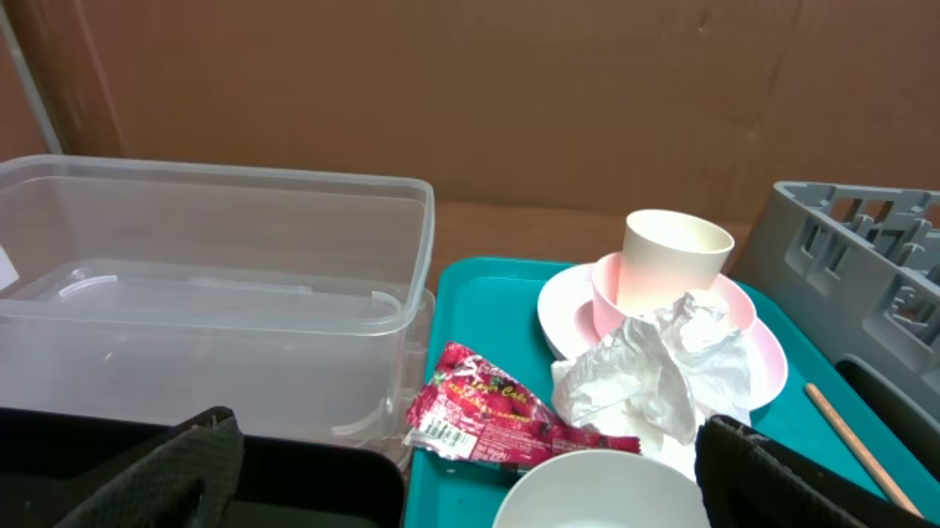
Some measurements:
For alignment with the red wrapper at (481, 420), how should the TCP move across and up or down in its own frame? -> Aligning the claw with the red wrapper at (481, 420) in the gripper's own frame takes 6 mm to the right and 134 mm down.
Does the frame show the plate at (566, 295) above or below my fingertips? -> In the frame, the plate at (566, 295) is above the fingertips.
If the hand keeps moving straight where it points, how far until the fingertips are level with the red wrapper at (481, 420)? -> The approach depth from the fingertips to the red wrapper at (481, 420) is about 142 mm.
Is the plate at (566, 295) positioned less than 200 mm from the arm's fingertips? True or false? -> false
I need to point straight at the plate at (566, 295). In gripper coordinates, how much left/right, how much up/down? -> The in-plane displacement from the gripper axis to the plate at (566, 295) amounts to 81 mm to the right and 133 mm down.
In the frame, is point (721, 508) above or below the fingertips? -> In the frame, point (721, 508) is below the fingertips.
